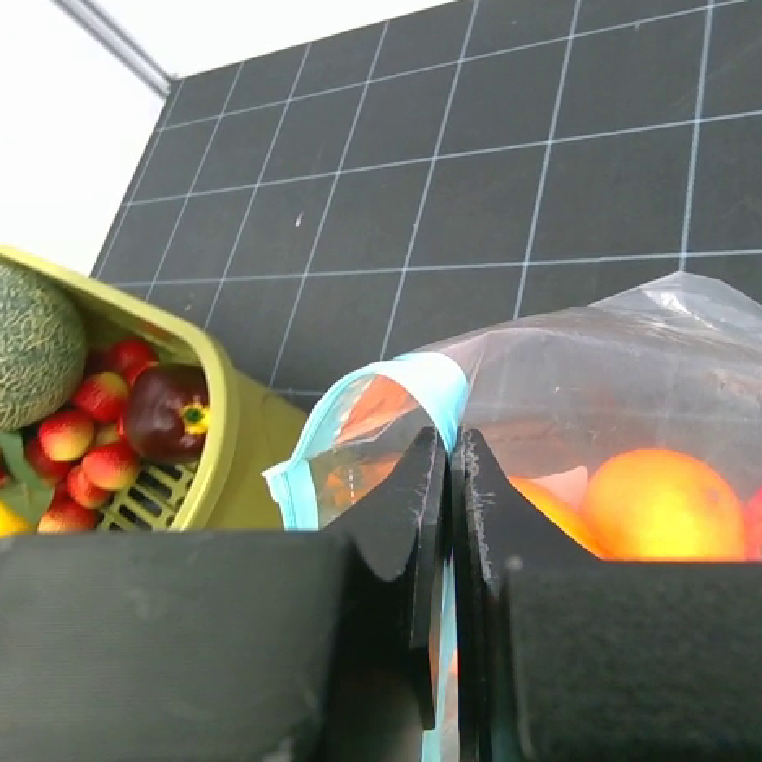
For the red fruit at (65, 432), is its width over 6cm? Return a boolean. False
